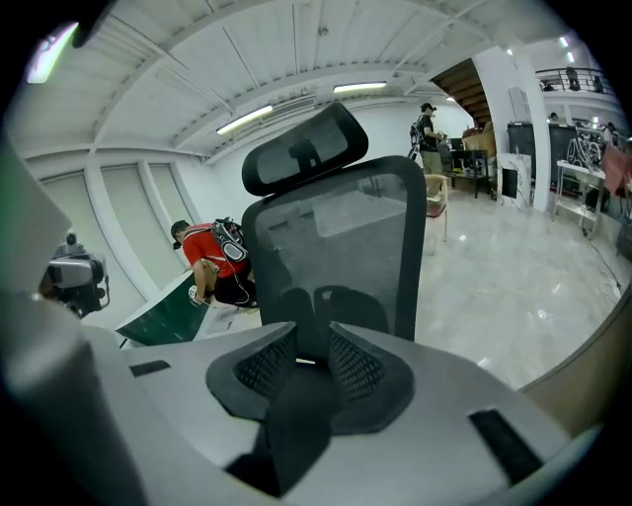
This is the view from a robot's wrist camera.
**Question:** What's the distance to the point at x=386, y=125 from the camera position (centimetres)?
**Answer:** 332.7

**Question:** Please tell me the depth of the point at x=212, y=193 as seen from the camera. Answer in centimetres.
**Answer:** 329.4

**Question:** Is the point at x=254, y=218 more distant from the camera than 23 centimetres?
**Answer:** Yes

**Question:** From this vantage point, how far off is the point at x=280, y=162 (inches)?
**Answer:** 14.8

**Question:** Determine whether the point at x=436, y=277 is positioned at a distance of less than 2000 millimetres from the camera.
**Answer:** Yes

